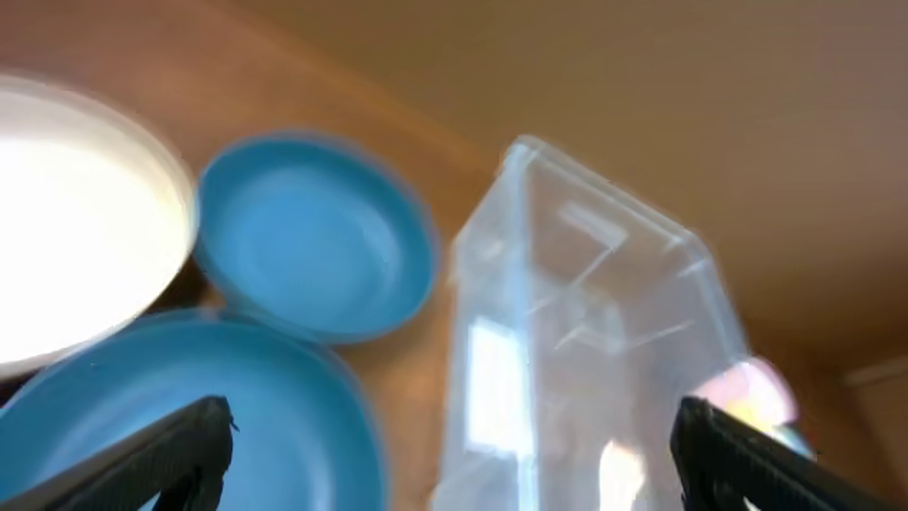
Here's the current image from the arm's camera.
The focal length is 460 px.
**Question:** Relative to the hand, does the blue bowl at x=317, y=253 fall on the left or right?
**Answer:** The blue bowl at x=317, y=253 is positioned to the gripper's left.

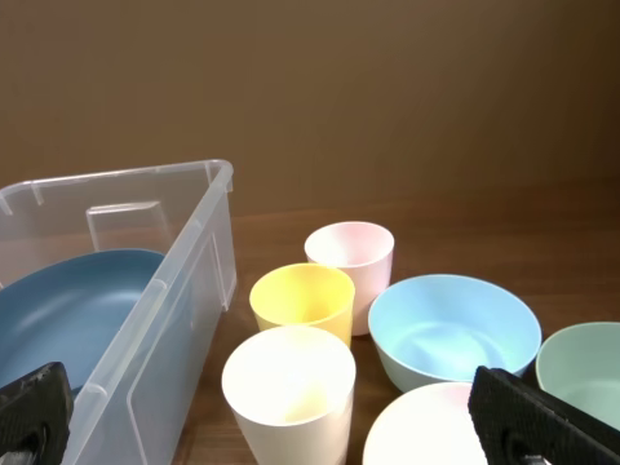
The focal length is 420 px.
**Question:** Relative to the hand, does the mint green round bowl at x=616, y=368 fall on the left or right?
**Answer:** The mint green round bowl at x=616, y=368 is positioned to the gripper's right.

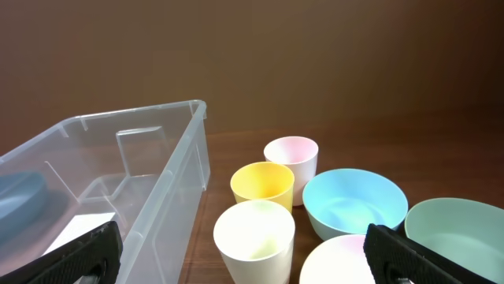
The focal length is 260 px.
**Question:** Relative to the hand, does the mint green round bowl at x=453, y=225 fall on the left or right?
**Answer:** The mint green round bowl at x=453, y=225 is positioned to the gripper's right.

